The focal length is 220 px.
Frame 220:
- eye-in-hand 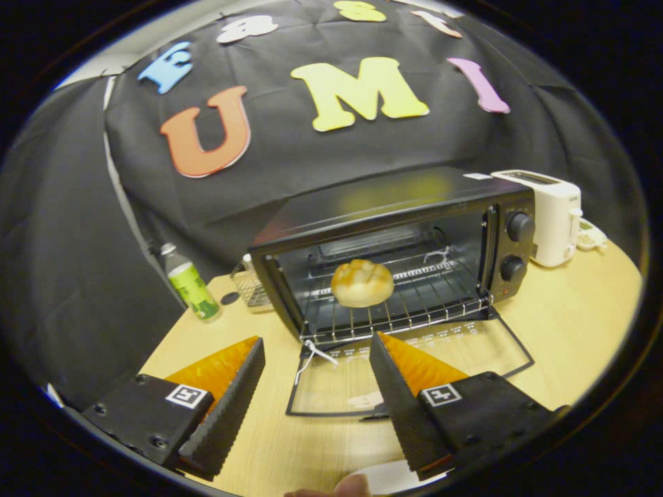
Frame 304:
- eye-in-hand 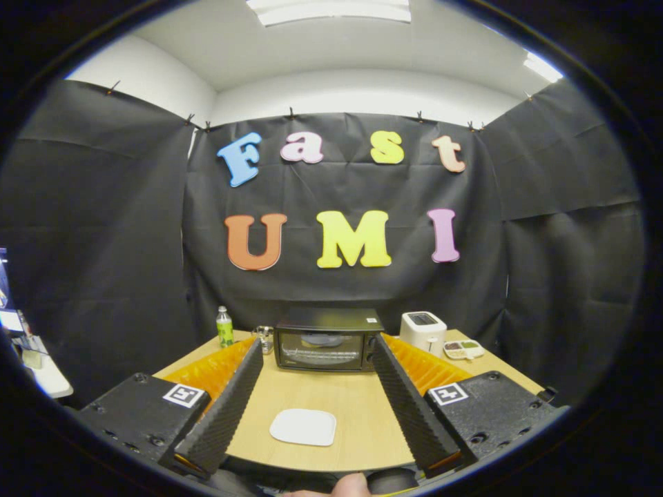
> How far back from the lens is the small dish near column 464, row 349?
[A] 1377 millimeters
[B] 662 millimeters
B
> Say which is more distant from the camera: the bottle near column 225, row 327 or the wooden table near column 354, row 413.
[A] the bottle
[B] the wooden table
A
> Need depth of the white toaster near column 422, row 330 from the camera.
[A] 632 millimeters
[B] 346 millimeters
A
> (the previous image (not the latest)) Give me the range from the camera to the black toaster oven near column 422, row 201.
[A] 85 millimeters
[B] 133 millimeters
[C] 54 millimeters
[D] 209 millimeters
D
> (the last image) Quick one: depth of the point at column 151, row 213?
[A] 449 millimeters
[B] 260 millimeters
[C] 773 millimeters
C
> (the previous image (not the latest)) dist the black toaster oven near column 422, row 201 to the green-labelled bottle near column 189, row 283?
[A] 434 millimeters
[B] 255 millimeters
A
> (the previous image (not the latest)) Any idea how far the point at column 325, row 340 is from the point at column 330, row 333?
14 millimeters.
